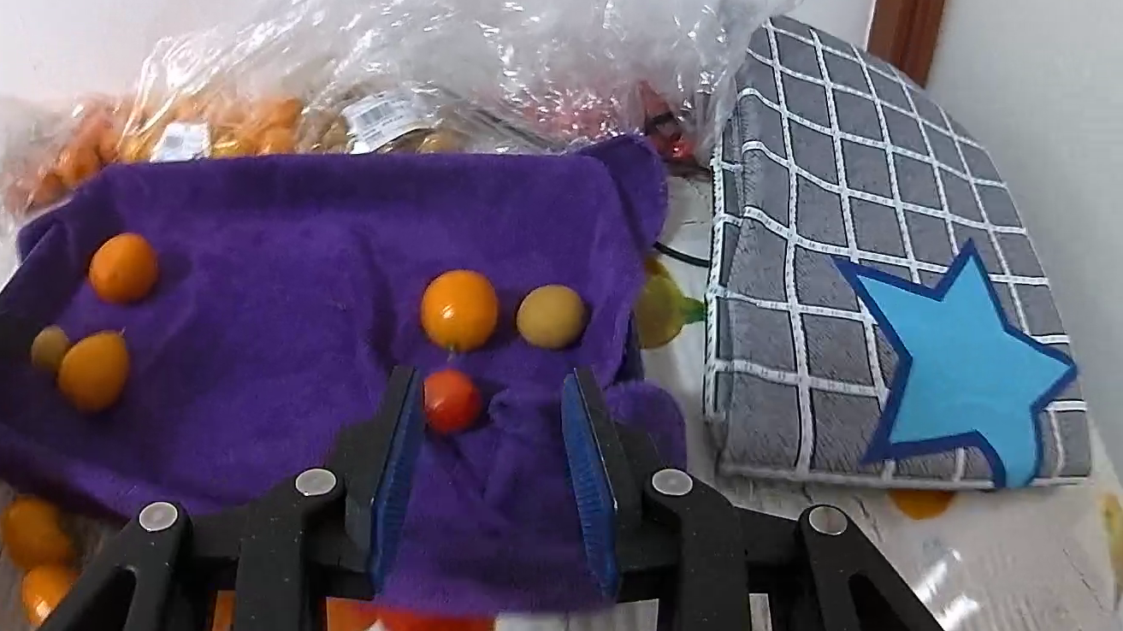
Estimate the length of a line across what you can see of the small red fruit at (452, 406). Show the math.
True size ≈ 2.3 cm
Edge pixels: (443, 369), (458, 430)
Apparent size = √((458 - 443)² + (430 - 369)²) = 63 px
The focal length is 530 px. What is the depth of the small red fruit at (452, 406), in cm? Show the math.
Distance from the camera = focal length × true size / apparent size = 530 × 2.3 / 63 = 19.3 cm
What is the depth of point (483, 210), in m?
0.277
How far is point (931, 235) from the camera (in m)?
0.223
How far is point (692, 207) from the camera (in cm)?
30.0
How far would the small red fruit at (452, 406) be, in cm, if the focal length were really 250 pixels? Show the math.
Distance from the camera = focal length × true size / apparent size = 250 × 2.3 / 63 = 9.1 cm
